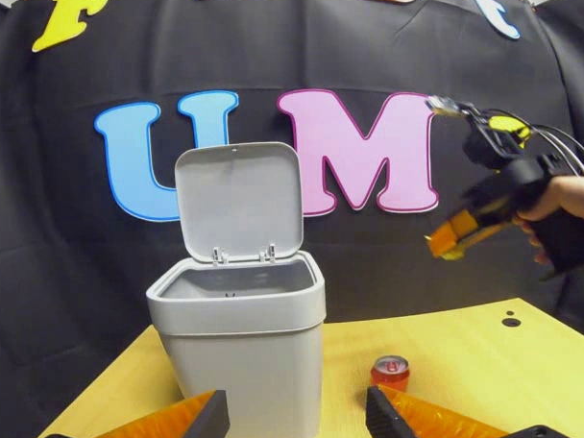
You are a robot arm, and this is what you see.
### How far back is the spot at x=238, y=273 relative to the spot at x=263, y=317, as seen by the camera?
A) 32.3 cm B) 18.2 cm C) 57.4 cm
B

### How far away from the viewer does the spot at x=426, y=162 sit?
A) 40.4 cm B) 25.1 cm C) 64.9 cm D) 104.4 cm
C

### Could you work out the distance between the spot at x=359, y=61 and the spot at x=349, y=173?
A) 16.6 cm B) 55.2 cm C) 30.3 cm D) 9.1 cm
C

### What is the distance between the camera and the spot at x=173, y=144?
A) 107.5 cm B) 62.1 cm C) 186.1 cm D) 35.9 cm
B

